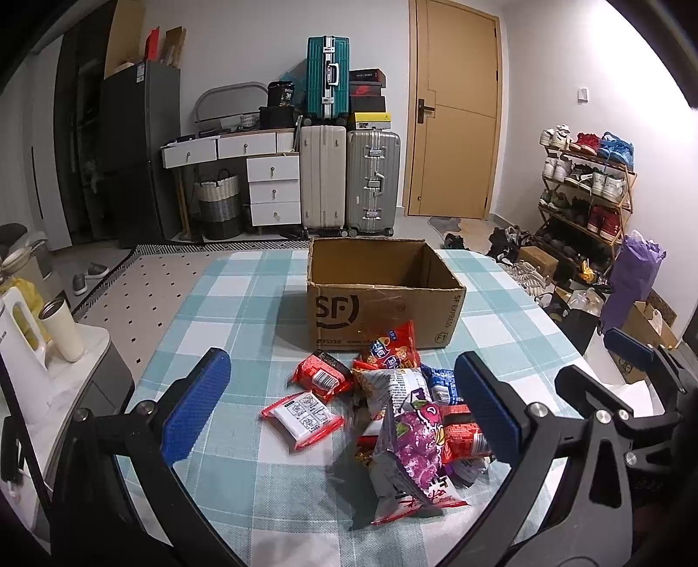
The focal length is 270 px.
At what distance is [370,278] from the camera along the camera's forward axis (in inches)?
23.41

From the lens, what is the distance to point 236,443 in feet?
0.91

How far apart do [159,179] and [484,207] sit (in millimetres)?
3687

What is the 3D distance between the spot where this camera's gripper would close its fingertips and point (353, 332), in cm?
30.3

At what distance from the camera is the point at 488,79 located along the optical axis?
2247 millimetres

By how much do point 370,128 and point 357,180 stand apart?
0.47m

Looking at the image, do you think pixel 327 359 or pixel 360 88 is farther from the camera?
pixel 360 88

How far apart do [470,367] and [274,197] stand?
218.7cm

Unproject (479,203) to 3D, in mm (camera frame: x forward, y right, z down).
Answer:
(3093, 1779, -929)

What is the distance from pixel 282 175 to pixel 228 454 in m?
2.04

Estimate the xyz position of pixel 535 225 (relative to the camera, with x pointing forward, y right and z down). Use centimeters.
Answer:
(238.0, 214.4, -54.9)

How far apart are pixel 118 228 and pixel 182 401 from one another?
2.84 meters

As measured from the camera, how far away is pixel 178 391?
0.241 feet

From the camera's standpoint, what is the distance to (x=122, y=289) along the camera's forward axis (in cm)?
146.2

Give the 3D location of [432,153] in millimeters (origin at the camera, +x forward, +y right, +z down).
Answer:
(2730, 1029, -1394)

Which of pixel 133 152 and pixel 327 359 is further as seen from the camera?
pixel 133 152

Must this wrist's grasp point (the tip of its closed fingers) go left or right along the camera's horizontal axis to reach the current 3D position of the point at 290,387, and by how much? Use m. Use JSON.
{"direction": "left", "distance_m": 0.077}

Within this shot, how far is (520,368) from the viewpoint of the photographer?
388 millimetres

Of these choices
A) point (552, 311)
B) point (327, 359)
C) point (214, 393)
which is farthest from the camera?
point (552, 311)

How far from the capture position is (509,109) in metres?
2.50

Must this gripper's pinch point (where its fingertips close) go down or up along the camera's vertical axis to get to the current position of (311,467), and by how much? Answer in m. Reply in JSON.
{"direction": "down", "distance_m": 0.195}

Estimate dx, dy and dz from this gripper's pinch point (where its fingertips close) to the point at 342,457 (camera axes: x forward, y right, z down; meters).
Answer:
(0.144, 0.000, 0.188)

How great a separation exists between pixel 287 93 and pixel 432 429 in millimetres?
2395

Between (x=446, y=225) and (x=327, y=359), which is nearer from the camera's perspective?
(x=327, y=359)

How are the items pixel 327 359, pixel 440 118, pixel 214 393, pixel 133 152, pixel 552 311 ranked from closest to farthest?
pixel 214 393
pixel 327 359
pixel 552 311
pixel 133 152
pixel 440 118

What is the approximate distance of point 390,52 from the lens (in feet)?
6.82

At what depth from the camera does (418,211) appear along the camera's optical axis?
3.08 meters
